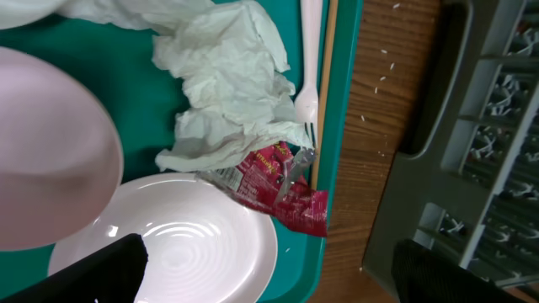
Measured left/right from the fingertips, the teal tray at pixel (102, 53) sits 4.5 in to the left.
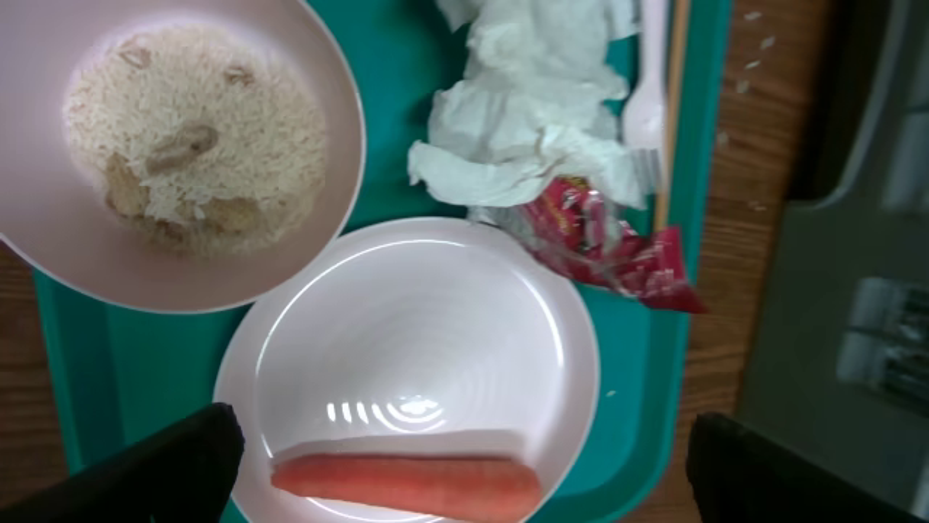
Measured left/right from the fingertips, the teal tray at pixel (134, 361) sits 5.7 in to the left.
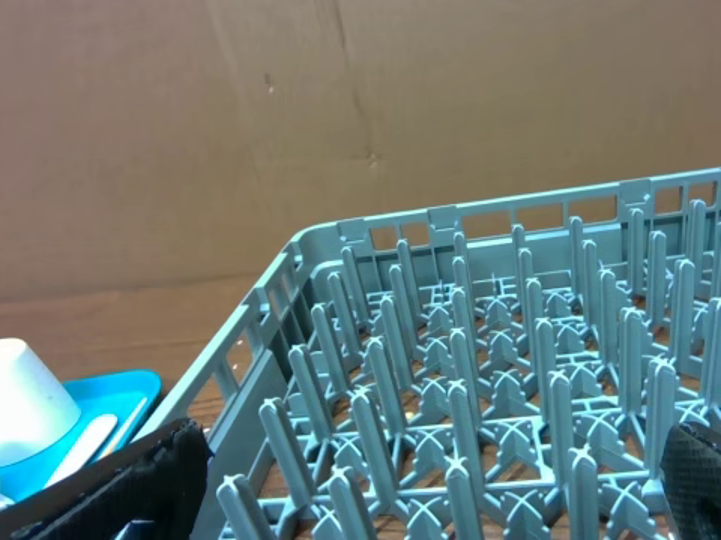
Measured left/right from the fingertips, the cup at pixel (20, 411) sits 13.0 in to the left.
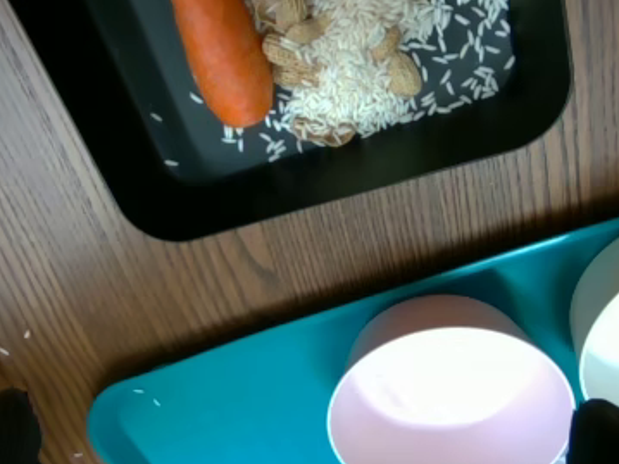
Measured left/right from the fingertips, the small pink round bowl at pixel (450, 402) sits 3.3 in to the right.
